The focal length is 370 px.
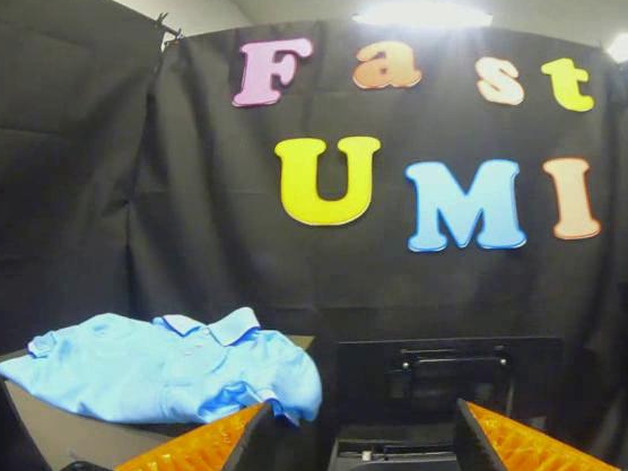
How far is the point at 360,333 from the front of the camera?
1063mm

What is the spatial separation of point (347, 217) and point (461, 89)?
63.3 cm

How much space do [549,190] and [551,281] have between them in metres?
0.33

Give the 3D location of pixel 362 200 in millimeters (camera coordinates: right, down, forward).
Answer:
(146, -125, 1133)

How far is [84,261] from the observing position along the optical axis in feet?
3.10

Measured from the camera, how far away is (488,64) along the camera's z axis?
3.568 ft

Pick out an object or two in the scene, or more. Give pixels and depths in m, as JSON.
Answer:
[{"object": "grey box", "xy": [96, 434], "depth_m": 0.254}, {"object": "light blue polo shirt", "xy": [173, 365], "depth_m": 0.367}]

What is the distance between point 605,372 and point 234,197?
1.40 metres

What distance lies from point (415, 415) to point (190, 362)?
36.3cm

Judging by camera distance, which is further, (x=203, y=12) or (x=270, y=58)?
(x=203, y=12)

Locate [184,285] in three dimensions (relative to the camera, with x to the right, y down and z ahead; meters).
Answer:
(-0.407, 0.168, 1.097)

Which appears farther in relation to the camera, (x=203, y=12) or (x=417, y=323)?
(x=203, y=12)

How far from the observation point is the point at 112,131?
3.516 feet

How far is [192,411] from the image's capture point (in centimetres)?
25.5

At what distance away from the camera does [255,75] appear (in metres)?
1.23

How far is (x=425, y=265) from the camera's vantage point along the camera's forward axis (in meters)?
1.06

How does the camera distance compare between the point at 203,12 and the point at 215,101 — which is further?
the point at 203,12

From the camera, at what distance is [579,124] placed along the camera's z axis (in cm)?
97.9
